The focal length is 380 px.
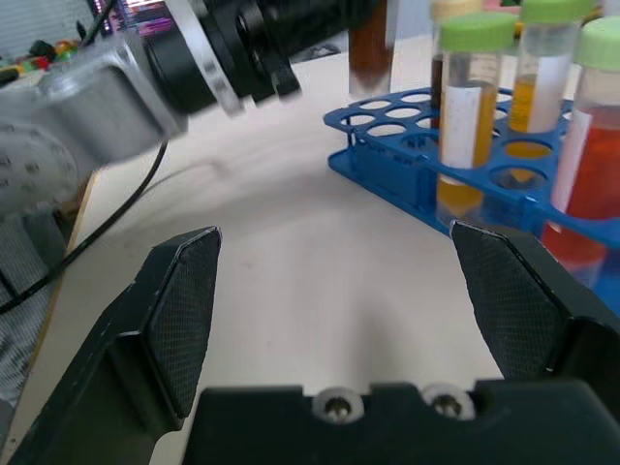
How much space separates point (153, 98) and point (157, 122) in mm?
15

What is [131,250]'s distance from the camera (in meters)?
0.259

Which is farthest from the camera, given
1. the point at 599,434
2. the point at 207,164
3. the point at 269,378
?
the point at 207,164

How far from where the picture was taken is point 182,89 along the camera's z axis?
7.86 inches

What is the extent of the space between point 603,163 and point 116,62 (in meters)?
0.215

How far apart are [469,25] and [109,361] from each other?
19.3 cm

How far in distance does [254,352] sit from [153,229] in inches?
5.83

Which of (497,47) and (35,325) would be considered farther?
(35,325)

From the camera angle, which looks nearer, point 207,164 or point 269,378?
point 269,378

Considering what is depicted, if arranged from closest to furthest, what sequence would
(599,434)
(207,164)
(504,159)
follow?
1. (599,434)
2. (504,159)
3. (207,164)

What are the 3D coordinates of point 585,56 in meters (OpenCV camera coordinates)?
(0.095, -0.060, 0.128)

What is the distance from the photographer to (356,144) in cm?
27.8

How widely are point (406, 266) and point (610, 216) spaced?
9.2 cm

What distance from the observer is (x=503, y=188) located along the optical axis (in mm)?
186

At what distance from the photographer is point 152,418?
6.8 centimetres

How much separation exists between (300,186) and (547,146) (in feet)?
0.546

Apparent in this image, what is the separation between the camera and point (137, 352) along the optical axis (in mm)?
62

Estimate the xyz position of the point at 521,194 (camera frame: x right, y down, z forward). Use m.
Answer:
(0.102, -0.018, 0.179)

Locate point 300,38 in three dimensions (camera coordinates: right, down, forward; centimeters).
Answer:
(-0.2, -9.7, 18.9)

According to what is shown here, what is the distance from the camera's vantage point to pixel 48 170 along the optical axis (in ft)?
0.653

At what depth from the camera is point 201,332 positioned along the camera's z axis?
3.28 inches

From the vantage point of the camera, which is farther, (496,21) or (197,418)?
(496,21)

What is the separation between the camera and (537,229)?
0.577 ft
